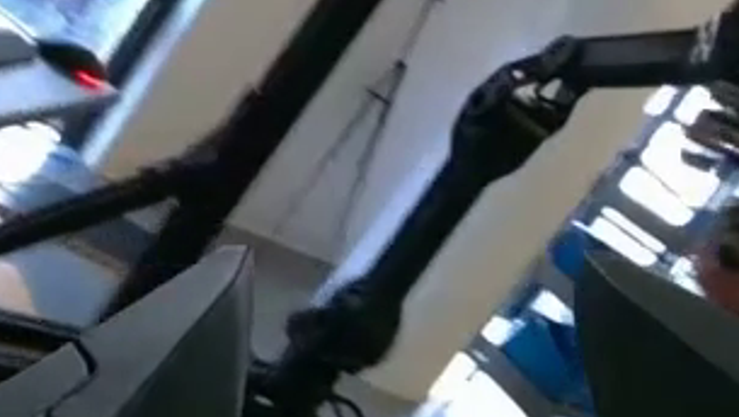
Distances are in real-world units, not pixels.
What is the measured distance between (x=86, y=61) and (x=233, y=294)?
48.39 inches

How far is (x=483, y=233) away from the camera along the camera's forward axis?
3.593 metres

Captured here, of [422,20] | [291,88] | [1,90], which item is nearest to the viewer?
[291,88]

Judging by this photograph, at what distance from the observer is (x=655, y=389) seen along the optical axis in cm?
8.7

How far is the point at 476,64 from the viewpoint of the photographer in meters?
3.642

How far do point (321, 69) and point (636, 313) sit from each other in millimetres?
517

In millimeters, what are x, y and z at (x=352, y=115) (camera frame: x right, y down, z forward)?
(-87, -462, 3831)

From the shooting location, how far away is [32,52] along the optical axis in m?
1.106

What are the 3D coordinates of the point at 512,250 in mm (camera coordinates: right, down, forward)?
(646, 186, 3627)

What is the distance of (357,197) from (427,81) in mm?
679

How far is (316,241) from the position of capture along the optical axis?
158.89 inches

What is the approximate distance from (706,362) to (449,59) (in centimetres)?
371.5

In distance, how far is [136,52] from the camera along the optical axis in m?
3.481

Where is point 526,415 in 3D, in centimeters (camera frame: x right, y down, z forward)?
(79.6, 104.5, 411.7)

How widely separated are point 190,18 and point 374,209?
1.317 m

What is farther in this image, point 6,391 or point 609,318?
point 609,318

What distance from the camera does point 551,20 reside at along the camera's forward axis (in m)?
3.465

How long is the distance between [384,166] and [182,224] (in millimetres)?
3311

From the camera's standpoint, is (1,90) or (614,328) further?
(1,90)

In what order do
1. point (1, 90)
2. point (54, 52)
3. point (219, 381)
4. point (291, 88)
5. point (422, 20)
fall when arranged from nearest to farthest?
1. point (219, 381)
2. point (291, 88)
3. point (1, 90)
4. point (54, 52)
5. point (422, 20)

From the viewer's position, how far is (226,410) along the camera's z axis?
93 millimetres

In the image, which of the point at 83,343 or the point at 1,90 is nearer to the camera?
the point at 83,343

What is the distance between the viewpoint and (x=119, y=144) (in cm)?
335.5
